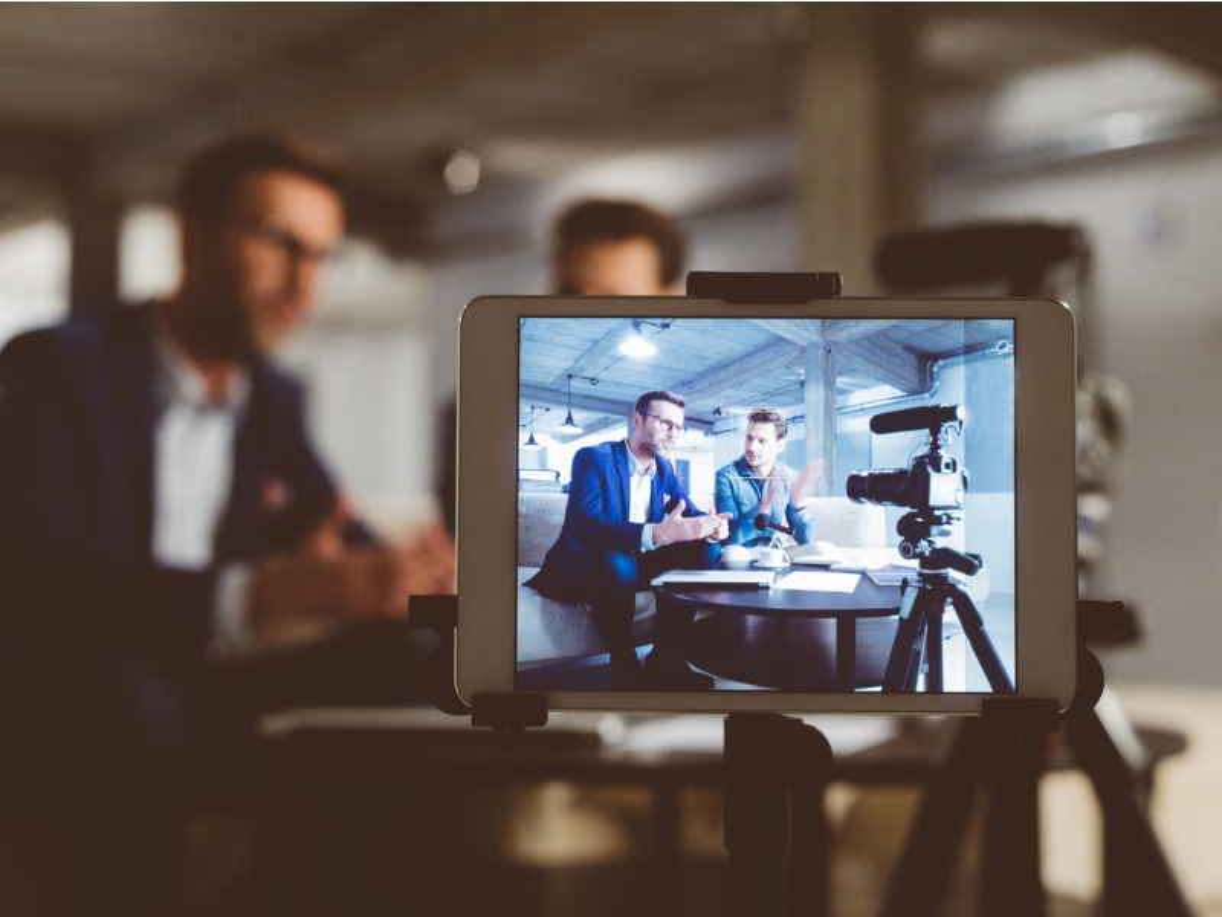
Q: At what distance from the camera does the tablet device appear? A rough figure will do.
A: About 599 mm
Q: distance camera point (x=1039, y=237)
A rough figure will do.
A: About 814 mm
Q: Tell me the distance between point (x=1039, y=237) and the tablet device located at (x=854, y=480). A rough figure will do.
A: About 275 mm
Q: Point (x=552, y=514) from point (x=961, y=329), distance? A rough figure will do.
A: About 163 mm
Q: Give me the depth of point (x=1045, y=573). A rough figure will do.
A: About 592 mm
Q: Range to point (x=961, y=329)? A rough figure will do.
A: About 597 mm
